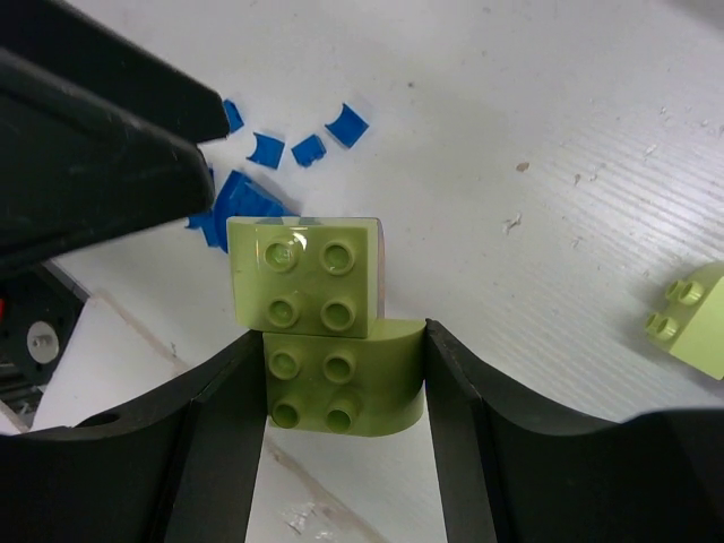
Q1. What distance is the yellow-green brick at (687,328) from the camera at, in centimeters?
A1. 16.3

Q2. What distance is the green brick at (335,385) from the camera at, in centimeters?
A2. 12.7

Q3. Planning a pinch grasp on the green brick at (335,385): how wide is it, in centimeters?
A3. 2.7

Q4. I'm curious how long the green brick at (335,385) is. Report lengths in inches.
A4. 1.8

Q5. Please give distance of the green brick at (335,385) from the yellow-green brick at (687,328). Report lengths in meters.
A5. 0.133

